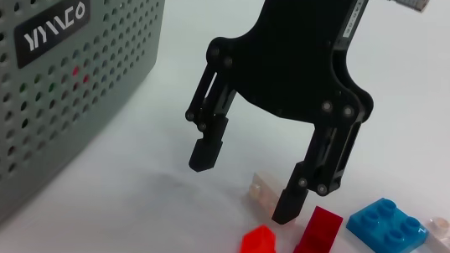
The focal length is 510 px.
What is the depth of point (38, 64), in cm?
24.0
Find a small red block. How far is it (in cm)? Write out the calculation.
Location: (257, 245)
Opposite edges: (240, 247), (275, 245)
Apparent span = √((275 − 240)² + (247 − 245)²) = 35 px
Physical span ≈ 1.8 cm
Depth = focal length × physical span / apparent span = 510 × 1.8 / 35 = 26.2 cm
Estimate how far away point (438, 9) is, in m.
0.607
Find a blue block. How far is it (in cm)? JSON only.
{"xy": [385, 230], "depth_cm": 28.7}
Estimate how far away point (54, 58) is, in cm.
25.0
